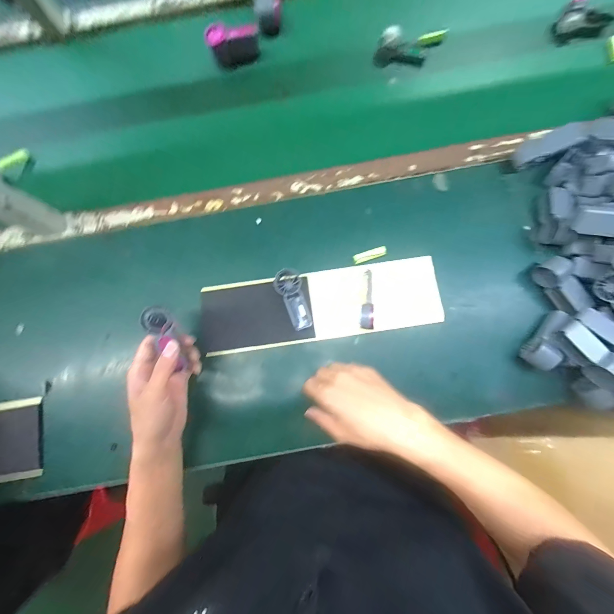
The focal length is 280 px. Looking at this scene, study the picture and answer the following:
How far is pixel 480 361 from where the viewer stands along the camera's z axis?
0.433 meters

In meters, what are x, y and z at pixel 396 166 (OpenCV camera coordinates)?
(0.151, -0.237, 0.478)

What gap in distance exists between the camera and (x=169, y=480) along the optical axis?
0.378m

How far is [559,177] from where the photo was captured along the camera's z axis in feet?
1.490

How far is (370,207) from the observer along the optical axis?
47.2 centimetres

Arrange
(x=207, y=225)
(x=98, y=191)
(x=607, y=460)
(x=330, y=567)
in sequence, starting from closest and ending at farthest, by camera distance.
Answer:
1. (x=330, y=567)
2. (x=607, y=460)
3. (x=207, y=225)
4. (x=98, y=191)

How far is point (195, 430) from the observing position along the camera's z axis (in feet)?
1.402

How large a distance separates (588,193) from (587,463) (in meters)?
0.389

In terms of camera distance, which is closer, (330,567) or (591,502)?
(330,567)

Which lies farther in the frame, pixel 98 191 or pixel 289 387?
pixel 98 191

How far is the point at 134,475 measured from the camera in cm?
35.5

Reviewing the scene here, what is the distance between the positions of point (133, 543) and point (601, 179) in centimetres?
83.5

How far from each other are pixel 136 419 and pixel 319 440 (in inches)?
9.74

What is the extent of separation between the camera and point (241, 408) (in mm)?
434

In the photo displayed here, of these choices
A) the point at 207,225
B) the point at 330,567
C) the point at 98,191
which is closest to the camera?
the point at 330,567

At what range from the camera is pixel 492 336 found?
437 mm

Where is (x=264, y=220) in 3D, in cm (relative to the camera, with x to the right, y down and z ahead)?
(-7.3, -14.9, 48.4)

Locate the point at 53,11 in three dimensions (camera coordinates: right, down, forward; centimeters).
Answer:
(-46.3, -53.8, 51.5)

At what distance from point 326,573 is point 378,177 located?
0.513 m

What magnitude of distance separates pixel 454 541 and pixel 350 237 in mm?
400

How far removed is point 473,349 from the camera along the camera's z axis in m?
0.440

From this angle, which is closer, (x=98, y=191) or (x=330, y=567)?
(x=330, y=567)

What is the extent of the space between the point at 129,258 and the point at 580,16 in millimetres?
916
